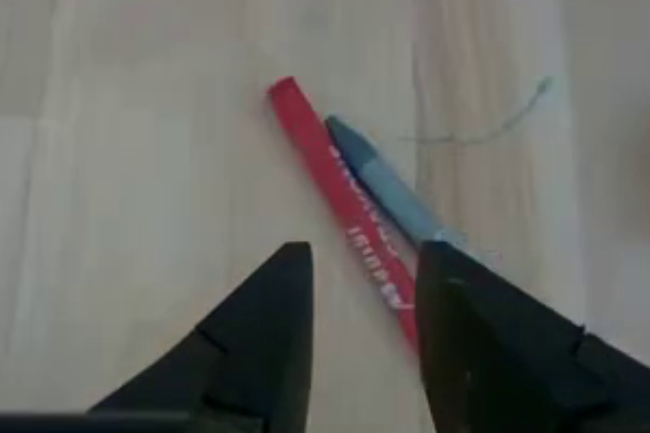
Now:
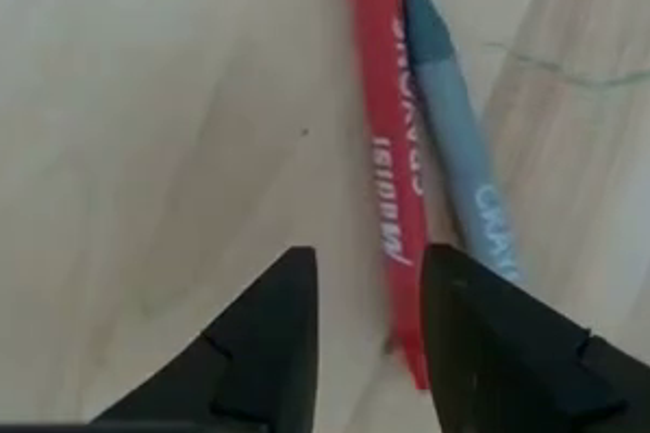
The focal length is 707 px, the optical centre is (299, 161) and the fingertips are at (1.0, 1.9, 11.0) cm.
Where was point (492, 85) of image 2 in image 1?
[414, 166]
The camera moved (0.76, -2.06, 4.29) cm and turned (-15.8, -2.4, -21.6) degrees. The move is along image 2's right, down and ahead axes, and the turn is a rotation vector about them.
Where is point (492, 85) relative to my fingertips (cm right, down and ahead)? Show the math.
In image 1: (414, 166)
Lens distortion: small
Without the rotation = (414, 166) rotated by (15.8, 2.4, 21.6) degrees = (475, 21)
Parallax in y = 21 - 85 = -64 px
Pixels from centre = 21 - 161 = -140 px
Depth = (focal length · move down - pixels from centre · move ahead) / parallax = (707 · (-2.06) - (-140) · 4.29) / (-64) = (-1456.42 - (-600.6)) / (-64) = -855.82 / (-64) = 13.4 cm
Right of the camera = (x - centre x) · depth / focal length = (492 - 299) · 13.4 / 707 = 3.7 cm
Down from the camera = (y - centre y) · depth / focal length = (85 - 161) · 13.4 / 707 = -1.4 cm
From the fingertips = (right, down, depth) - fingertips = (3.7, -1.4, 13.4) - (1.0, 1.9, 11.0) = (2.7, -3.3, 2.4) cm
Between the fingers? no
